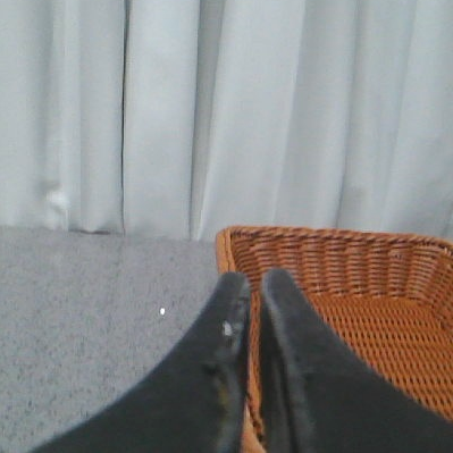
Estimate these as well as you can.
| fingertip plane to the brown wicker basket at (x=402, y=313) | 13.2 in |
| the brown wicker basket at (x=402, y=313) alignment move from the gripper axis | right by 5.5 in, down by 8.8 in |
